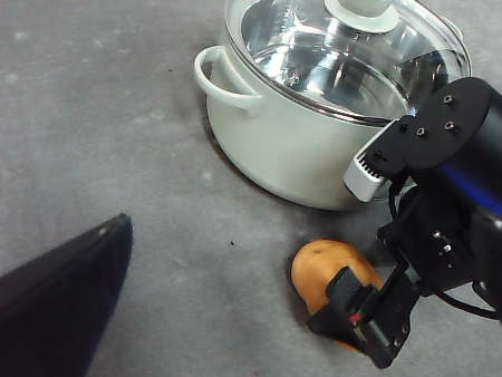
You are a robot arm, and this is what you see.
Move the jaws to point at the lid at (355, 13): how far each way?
The offset is 4.5 centimetres to the right and 0.9 centimetres up.
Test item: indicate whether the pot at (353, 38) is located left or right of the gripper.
right
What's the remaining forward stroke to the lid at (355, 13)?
32.9 centimetres ahead.
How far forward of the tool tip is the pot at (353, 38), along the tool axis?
I'd say 32.3 centimetres.
